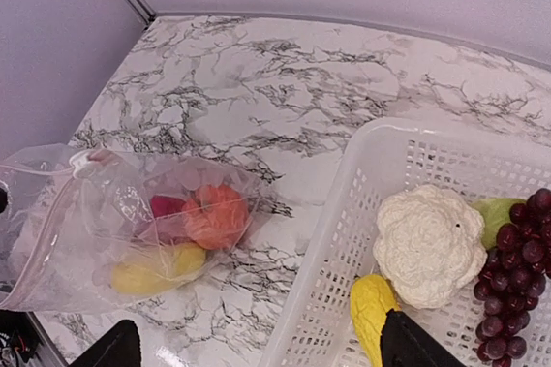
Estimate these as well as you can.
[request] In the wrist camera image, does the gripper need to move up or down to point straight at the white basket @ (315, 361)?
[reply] down
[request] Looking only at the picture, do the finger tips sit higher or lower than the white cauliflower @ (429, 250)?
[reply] lower
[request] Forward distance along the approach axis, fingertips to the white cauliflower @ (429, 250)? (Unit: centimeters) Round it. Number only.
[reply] 13
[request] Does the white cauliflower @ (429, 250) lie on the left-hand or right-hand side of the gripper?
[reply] right
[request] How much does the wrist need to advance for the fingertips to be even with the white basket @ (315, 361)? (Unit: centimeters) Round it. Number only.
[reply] 11
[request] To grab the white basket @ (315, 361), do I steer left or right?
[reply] right
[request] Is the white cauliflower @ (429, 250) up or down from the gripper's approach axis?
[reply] down
